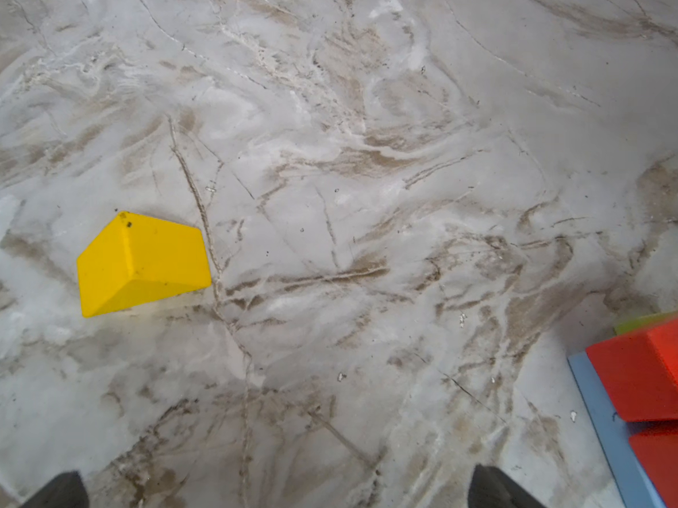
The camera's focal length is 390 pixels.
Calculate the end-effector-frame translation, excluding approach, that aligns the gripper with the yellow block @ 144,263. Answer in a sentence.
Slide 5.3 centimetres to the left and 2.2 centimetres up.
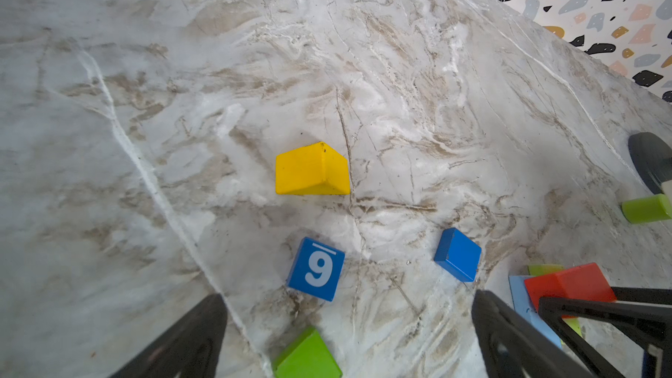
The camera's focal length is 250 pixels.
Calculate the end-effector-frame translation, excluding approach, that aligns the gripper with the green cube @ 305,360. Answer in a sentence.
Slide 2.6 centimetres to the left and 6.9 centimetres down.
